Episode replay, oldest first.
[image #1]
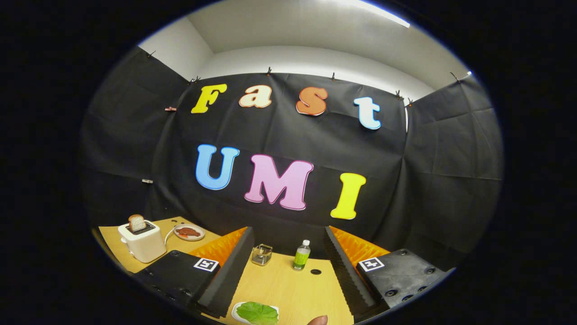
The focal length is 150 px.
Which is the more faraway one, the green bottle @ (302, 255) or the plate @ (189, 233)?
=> the plate
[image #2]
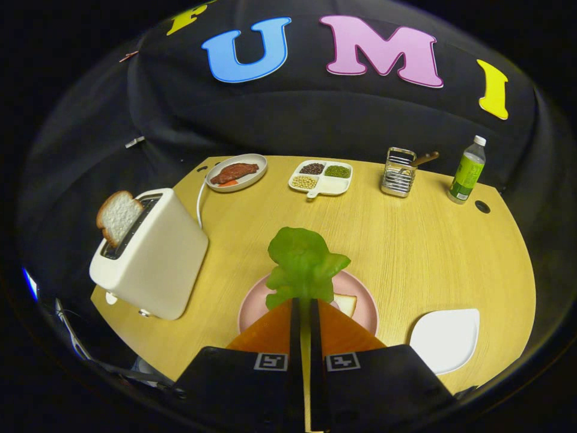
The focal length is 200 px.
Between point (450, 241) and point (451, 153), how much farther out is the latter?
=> roughly 17.4 centimetres
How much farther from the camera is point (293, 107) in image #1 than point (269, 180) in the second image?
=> 30.9 centimetres
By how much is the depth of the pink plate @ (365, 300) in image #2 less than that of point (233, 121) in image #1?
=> 63.4 centimetres
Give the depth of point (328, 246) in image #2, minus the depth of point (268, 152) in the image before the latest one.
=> -48.7 centimetres
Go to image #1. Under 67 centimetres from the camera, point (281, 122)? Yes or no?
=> no
